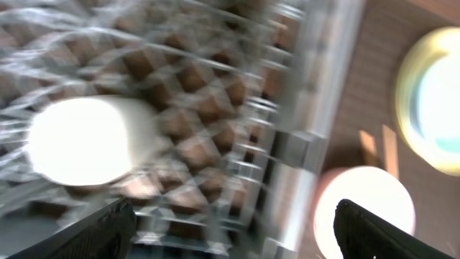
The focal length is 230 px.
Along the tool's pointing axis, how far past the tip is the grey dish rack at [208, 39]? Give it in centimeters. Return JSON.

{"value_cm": 19.7}

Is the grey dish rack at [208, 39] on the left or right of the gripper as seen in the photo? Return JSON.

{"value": "left"}

